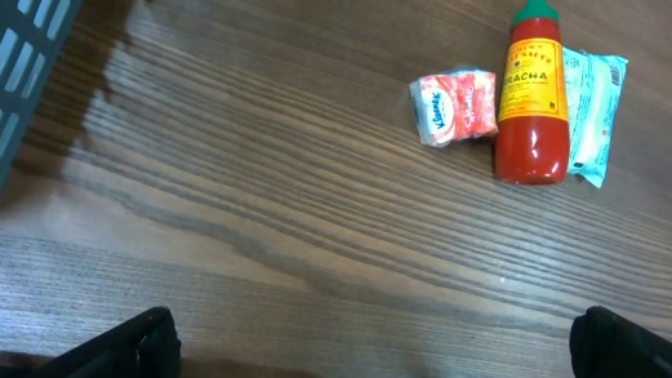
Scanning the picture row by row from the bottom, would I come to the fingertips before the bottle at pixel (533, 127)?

Yes.

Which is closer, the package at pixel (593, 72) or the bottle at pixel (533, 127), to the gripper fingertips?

If you compare the package at pixel (593, 72) and the bottle, the one nearest the gripper jaws is the bottle.

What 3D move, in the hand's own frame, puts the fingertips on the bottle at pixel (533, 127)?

The hand-frame displacement from the fingertips to the bottle at pixel (533, 127) is 0.122 m to the right, 0.036 m down and 0.249 m forward.

